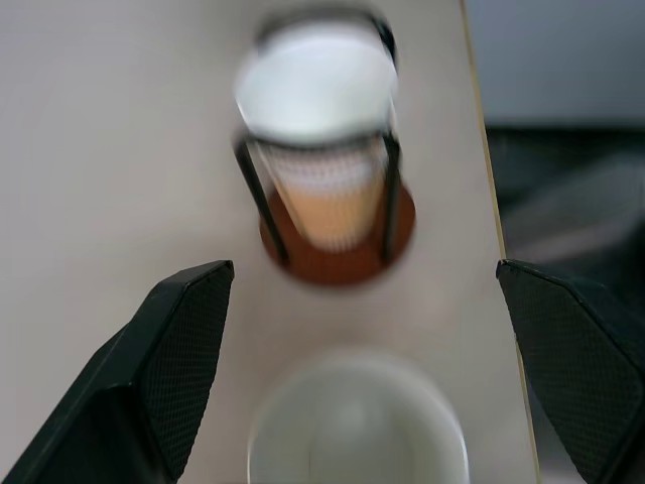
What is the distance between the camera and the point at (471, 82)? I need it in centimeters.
about 32.6 centimeters
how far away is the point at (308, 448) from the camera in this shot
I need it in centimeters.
about 22.0 centimeters
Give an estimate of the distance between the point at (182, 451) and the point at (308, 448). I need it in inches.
about 6.6 inches
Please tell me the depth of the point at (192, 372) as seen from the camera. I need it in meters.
about 0.076 meters
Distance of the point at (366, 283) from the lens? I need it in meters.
about 0.259 meters
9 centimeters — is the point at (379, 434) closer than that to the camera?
no
